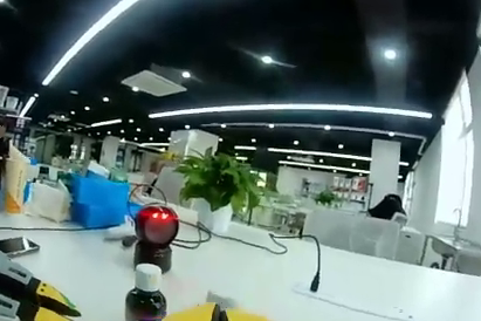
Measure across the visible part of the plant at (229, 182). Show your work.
Real span ≈ 26.8 cm
Endpoints: (185, 182), (256, 182)
Span in pixels = 256 - 185 = 71 px
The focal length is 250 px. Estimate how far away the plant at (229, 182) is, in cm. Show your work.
Distance from the camera = focal length × real span / span in pixels = 250 × 26.8 / 71 = 94.4 cm
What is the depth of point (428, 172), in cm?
366.8
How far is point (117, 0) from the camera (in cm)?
187.4
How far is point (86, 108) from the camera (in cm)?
525.4
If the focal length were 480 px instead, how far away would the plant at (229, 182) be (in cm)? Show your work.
Distance from the camera = focal length × real span / span in pixels = 480 × 26.8 / 71 = 181.2 cm
